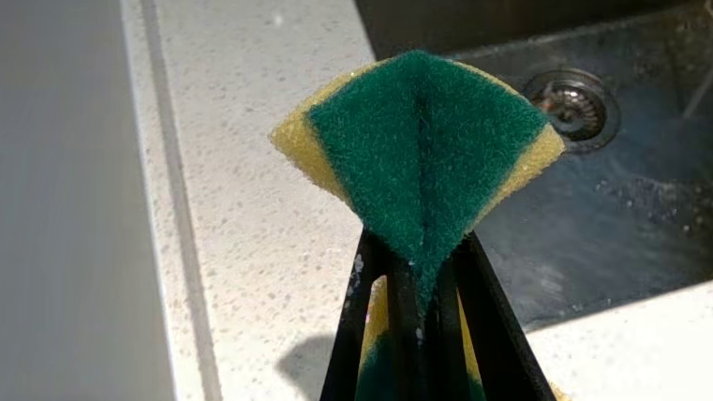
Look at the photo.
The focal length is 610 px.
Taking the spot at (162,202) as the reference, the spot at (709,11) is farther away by 410mm.
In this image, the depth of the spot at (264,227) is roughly 403mm.
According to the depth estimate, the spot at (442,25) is 706mm from the camera.
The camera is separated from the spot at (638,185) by 670mm.
